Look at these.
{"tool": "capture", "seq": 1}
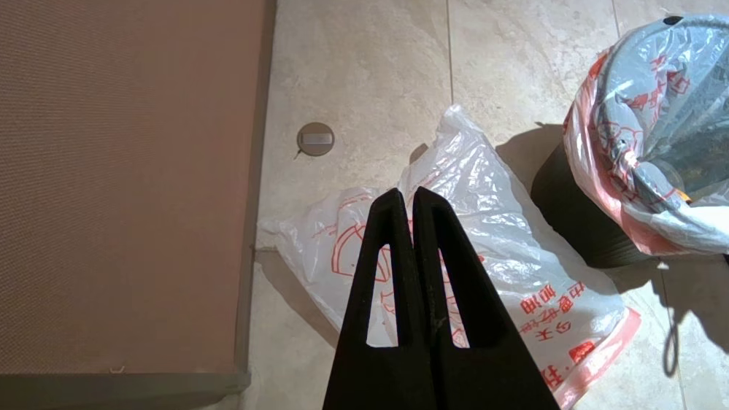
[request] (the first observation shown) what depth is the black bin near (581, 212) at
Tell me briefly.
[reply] The depth is 55.0 centimetres.
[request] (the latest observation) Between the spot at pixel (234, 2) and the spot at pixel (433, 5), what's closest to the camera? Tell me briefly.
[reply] the spot at pixel (234, 2)
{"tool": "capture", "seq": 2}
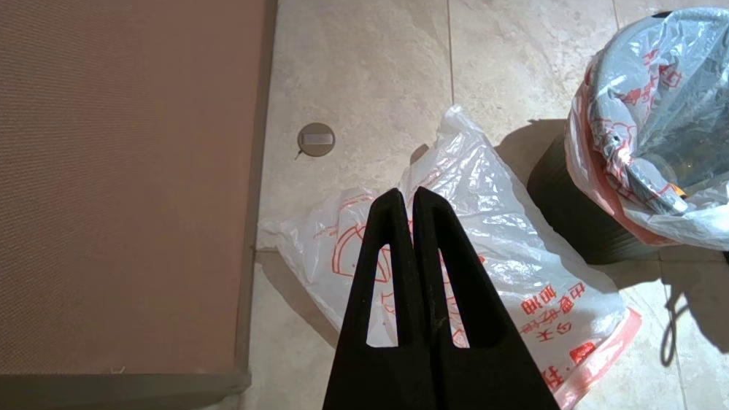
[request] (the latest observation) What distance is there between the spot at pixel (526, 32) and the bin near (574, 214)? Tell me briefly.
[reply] Roughly 42.3 centimetres in a straight line.
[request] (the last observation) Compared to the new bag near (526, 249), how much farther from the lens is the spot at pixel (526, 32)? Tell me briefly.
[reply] Approximately 26.8 centimetres.
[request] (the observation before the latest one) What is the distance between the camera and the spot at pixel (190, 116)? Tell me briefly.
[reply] It's 44.3 centimetres away.
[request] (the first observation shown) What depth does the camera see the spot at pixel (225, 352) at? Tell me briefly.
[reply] That's 53.1 centimetres.
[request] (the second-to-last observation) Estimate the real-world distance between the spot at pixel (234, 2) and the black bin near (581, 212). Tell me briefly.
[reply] That's roughly 48.2 centimetres.
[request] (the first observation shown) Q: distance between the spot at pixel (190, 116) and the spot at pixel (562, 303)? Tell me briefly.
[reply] It's about 47.9 centimetres.
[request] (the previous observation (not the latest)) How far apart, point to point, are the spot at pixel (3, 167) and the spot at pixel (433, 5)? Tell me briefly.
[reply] Straight line: 78.0 centimetres.
